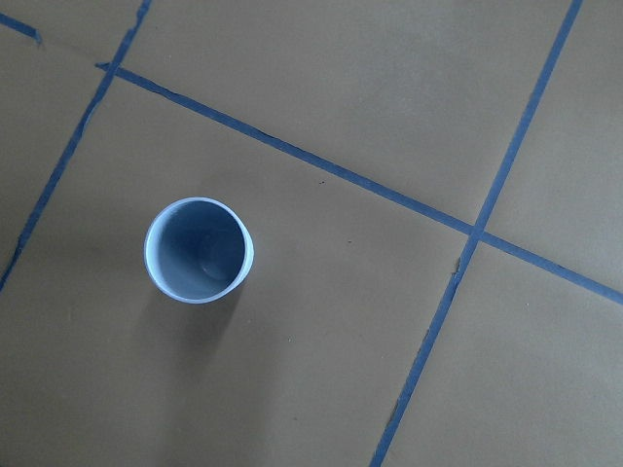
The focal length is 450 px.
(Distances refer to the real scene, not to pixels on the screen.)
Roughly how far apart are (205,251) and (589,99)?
16.31 inches

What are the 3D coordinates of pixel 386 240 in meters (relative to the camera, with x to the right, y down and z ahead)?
(0.073, 0.009, 0.442)

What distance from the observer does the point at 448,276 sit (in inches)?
17.31

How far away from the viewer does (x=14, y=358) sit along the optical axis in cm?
43.0

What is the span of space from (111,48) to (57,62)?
0.056m

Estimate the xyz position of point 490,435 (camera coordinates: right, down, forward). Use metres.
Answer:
(0.169, 0.193, 0.427)

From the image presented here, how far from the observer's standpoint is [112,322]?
434mm

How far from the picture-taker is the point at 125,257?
0.439 meters

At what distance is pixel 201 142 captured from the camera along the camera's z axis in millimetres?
449

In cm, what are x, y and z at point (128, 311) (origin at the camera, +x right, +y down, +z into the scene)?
(-17.8, 7.7, 43.5)

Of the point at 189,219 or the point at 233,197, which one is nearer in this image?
the point at 189,219

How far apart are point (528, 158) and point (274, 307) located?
11.51 inches

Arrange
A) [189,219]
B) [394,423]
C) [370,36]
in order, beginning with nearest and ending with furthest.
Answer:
[189,219] → [394,423] → [370,36]

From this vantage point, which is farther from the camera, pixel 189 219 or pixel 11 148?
pixel 11 148

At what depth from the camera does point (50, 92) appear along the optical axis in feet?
1.487

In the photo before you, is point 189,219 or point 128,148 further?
point 128,148

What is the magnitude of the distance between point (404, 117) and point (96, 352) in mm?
379

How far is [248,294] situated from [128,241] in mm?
129

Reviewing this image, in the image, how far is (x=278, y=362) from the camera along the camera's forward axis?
43.2 cm

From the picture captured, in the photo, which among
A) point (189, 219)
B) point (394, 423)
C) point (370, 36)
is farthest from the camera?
point (370, 36)

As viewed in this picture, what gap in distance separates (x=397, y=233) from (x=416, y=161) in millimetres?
74

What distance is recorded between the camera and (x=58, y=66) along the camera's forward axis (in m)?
0.456

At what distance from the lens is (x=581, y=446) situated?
42.6cm
